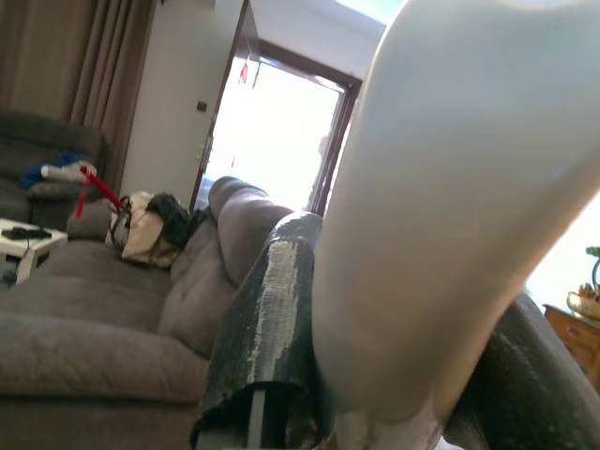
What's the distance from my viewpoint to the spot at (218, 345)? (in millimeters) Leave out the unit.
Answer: 59
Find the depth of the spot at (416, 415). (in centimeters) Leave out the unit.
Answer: 5.8
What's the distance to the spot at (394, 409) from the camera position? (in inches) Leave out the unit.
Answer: 2.3
